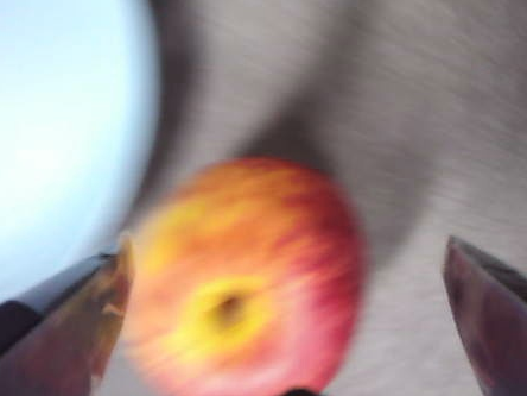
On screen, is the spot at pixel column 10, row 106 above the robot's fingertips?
Yes
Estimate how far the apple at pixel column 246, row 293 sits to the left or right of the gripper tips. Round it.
Left 1 centimetre
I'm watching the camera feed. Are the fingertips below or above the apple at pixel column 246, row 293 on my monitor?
Above
